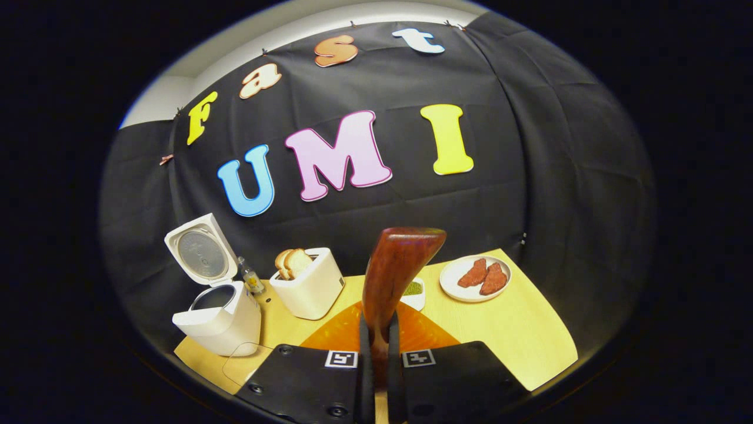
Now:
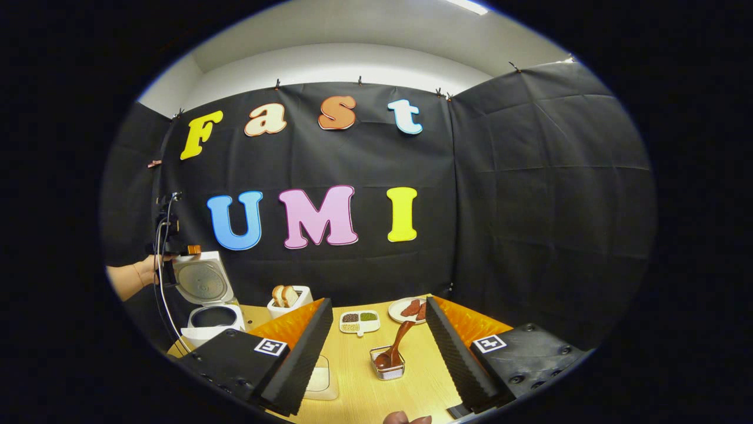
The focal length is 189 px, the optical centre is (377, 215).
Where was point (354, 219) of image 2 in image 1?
[382, 150]
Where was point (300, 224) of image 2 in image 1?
[315, 168]
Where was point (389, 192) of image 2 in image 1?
[424, 111]
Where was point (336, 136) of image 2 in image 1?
[340, 69]
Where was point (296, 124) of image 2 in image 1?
[291, 72]
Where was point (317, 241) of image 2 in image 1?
[340, 186]
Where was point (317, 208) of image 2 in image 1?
[332, 144]
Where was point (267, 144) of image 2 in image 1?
[265, 98]
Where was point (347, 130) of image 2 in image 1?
[351, 61]
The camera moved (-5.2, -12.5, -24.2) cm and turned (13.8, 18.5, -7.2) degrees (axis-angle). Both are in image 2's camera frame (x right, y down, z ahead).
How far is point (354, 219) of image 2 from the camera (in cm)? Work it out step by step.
Same point in image 1: (382, 150)
Lens distortion: too large to triangulate
Depth by eye ≈ 86.6 cm
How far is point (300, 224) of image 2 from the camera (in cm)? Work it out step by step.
Same point in image 1: (315, 168)
Lens distortion: too large to triangulate
Depth by eye ≈ 81.0 cm
